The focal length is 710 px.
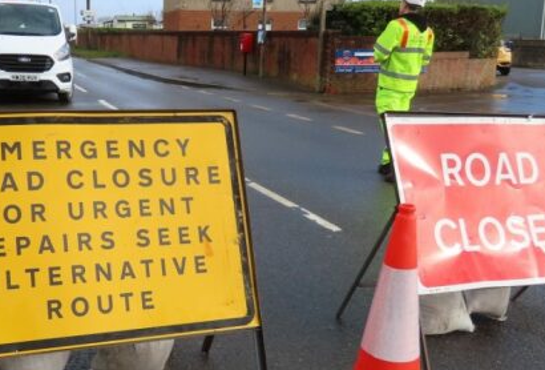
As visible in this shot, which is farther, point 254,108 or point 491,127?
point 254,108

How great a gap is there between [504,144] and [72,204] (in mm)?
2359

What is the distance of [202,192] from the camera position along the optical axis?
3.08m

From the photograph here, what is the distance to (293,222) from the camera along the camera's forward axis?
6120mm

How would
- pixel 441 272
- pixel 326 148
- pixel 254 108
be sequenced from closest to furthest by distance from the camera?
pixel 441 272, pixel 326 148, pixel 254 108

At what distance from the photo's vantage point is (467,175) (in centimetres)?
377

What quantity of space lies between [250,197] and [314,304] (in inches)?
111

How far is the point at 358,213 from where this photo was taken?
6540mm

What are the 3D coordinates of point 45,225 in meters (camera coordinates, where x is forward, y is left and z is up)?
(2.81, 0.91, -0.16)

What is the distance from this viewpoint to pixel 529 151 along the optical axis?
13.1 ft

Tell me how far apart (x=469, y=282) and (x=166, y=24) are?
2060 inches

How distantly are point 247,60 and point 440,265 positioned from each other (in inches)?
889

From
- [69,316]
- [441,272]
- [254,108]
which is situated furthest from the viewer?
[254,108]

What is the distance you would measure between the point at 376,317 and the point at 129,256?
1.07m

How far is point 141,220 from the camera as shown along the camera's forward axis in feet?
9.71

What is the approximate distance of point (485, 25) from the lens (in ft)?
70.9

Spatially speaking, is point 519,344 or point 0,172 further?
point 519,344

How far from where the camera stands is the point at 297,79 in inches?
848

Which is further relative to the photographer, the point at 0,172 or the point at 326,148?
the point at 326,148

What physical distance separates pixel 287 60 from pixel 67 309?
65.5 ft

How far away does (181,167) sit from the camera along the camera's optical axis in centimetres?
307

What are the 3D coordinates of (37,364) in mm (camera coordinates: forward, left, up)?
(2992, 1009, -769)

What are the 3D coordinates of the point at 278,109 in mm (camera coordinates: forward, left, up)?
(15627, -125, 1651)
